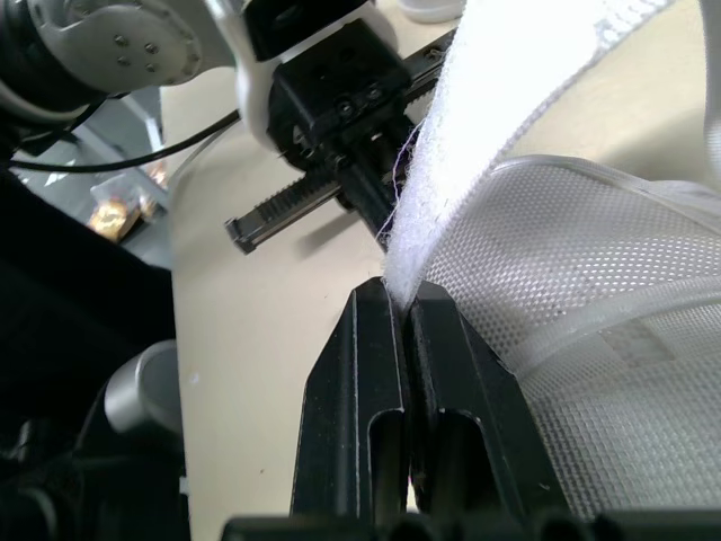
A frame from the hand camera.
(1) Looking at this photo, is the spot at 353,82 or the spot at 510,328 farther from where the picture was taken? Use a full sentence.
Solution: Measured from the camera, the farther of the spot at 353,82 and the spot at 510,328 is the spot at 353,82.
(2) Looking at this photo, is the spot at 560,304 or the spot at 419,335 farther from where the picture was taken? Use a full sentence.
Solution: Measured from the camera, the farther of the spot at 560,304 and the spot at 419,335 is the spot at 560,304.
(3) Looking at this photo, is the spot at 240,391 or the spot at 570,214 farther from where the picture was taken? Use a full sentence.
Solution: Measured from the camera, the farther of the spot at 240,391 and the spot at 570,214 is the spot at 240,391.
(4) The spot at 228,331: more than 10cm from the lens or not? Answer yes or no.
Solution: Yes
